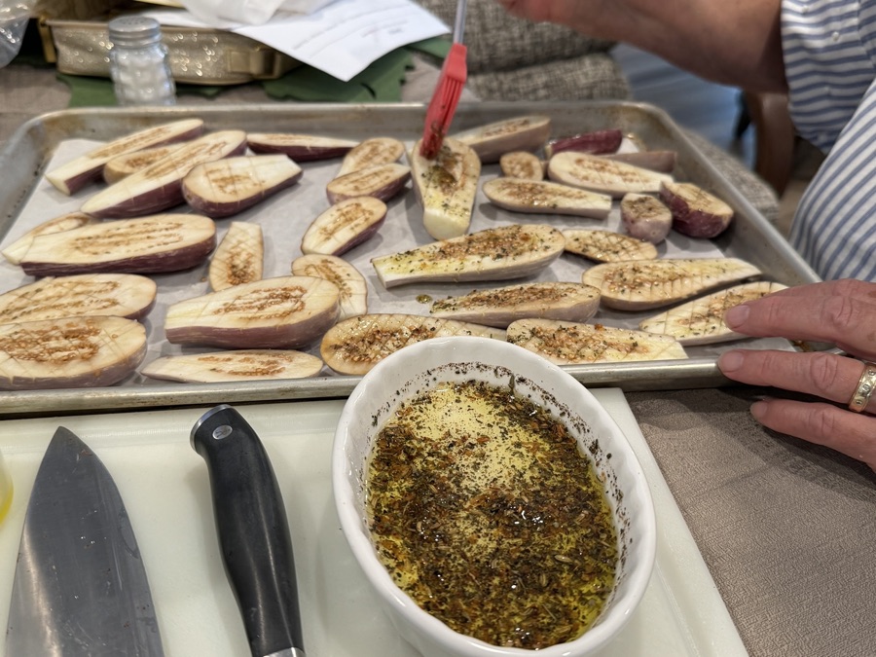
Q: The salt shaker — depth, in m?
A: 0.748 m
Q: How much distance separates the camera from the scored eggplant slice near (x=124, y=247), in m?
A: 0.616 m
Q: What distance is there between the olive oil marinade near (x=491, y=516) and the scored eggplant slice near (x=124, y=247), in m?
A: 0.320 m
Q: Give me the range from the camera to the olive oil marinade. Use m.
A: 0.450 m
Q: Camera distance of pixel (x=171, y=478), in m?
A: 0.502 m
